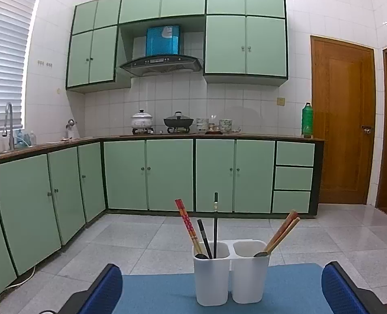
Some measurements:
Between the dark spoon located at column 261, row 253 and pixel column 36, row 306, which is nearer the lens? the dark spoon located at column 261, row 253
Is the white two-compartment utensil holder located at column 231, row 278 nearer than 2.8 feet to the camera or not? yes
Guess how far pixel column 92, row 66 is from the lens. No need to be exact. 8 feet
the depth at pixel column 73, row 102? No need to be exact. 9 feet
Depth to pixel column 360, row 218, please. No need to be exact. 7 feet
